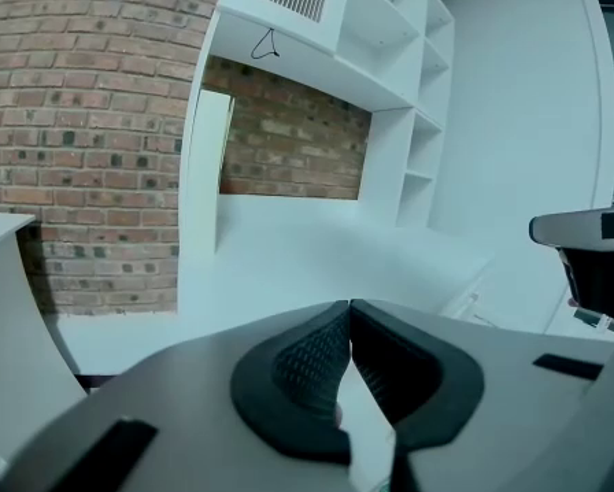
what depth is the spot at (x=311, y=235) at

61.9 centimeters

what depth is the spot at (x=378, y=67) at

65.5 centimeters

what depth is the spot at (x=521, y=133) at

58.5 centimeters

